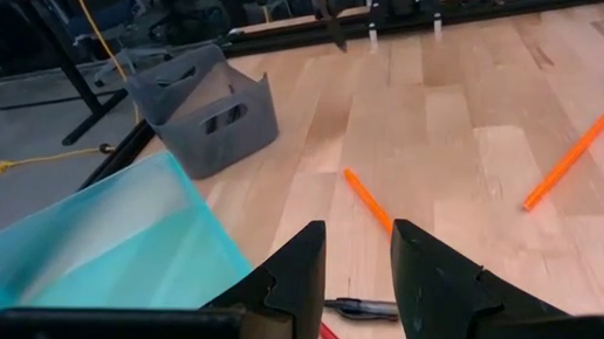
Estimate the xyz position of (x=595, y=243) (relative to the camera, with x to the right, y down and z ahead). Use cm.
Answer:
(21.2, 5.4, 25.9)

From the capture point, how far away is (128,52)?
365.0cm

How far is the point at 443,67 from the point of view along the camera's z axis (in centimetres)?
51.7

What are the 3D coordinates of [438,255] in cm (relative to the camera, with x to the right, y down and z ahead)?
(2.9, 1.8, 7.9)

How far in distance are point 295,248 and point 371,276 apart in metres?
0.222

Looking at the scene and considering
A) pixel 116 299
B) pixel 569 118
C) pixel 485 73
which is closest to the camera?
pixel 116 299

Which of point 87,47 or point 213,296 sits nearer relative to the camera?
point 213,296

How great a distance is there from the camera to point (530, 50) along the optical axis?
493mm

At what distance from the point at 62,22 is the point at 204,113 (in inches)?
155.84

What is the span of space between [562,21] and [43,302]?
0.735 m

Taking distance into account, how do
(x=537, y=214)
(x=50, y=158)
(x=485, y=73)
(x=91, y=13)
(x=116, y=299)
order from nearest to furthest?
(x=537, y=214) < (x=116, y=299) < (x=485, y=73) < (x=50, y=158) < (x=91, y=13)

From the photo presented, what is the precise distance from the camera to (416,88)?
19.30 inches

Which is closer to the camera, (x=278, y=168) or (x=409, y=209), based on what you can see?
(x=409, y=209)

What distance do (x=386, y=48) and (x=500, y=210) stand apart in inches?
15.19

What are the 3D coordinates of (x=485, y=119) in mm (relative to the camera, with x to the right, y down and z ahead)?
(201, -54, 403)

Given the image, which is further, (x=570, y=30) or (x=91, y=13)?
(x=91, y=13)

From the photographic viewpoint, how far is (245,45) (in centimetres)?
74.3

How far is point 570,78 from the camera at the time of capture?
421 millimetres

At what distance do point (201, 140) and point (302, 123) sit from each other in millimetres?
135

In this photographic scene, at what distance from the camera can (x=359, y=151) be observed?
16.43 inches

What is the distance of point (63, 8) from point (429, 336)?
433.5cm

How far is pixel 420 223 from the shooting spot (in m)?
0.317

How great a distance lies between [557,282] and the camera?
24.5cm
